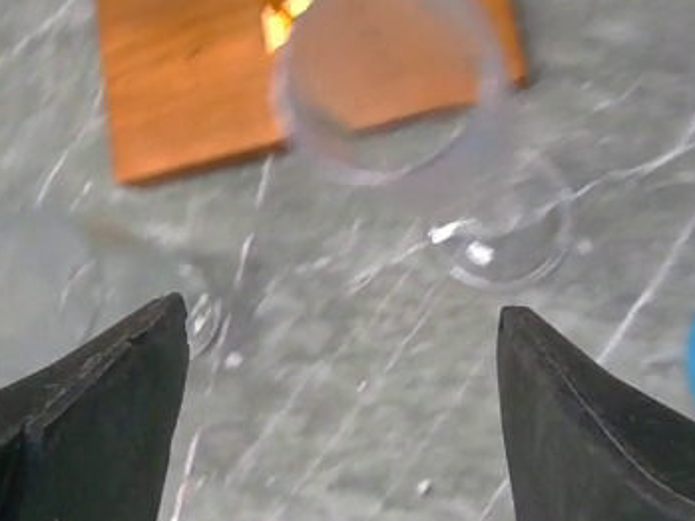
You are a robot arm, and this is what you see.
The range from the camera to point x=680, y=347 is 37.2 centimeters.
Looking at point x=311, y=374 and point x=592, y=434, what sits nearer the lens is point x=592, y=434.
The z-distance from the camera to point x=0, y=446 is 8.5 centimeters.
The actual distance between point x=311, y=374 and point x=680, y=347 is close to 16.9 centimeters.
